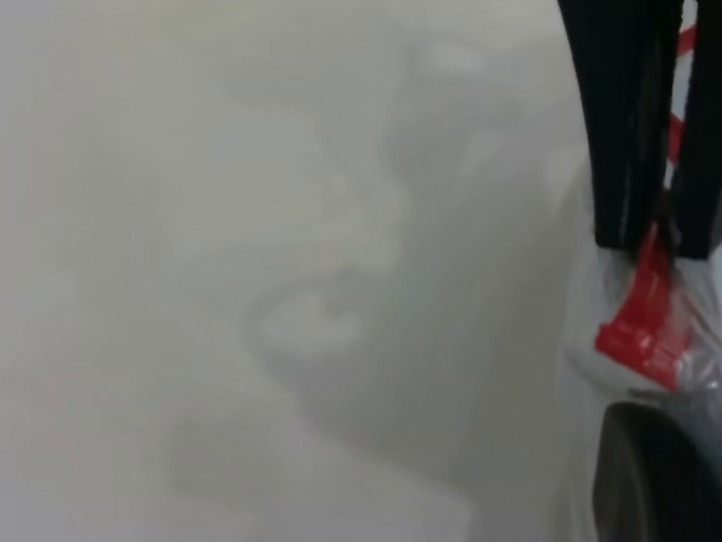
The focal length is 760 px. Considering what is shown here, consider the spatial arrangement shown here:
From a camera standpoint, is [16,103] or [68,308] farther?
[16,103]

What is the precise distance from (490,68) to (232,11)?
0.159 metres

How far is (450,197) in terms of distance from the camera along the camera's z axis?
0.369 m

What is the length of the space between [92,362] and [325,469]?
112 mm

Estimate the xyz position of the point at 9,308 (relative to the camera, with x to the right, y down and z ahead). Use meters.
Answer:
(-0.156, 0.017, 0.344)

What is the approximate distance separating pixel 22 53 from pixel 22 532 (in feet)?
0.916

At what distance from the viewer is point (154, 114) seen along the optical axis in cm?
41.0

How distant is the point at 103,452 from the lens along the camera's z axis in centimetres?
30.5

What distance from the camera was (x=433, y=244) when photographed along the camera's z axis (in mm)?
353

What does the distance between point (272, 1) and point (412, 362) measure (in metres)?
0.260

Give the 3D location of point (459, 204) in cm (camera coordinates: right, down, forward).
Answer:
(4.8, -3.2, 36.7)

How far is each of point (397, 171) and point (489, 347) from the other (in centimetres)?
10.7

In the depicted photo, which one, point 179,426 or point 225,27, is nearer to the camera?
point 179,426

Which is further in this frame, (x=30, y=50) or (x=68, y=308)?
(x=30, y=50)

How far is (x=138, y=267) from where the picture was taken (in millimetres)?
353

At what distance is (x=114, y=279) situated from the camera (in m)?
0.350

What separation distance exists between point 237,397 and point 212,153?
0.456 ft

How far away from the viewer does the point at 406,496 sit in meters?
0.287

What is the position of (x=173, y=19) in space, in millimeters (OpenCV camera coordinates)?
(-111, -149, 458)

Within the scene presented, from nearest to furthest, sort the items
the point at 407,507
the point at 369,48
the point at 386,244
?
the point at 407,507 → the point at 386,244 → the point at 369,48

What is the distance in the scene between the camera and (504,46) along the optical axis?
0.432 metres

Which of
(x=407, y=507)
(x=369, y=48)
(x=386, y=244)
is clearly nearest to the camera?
(x=407, y=507)

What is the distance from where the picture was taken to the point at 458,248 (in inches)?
13.84
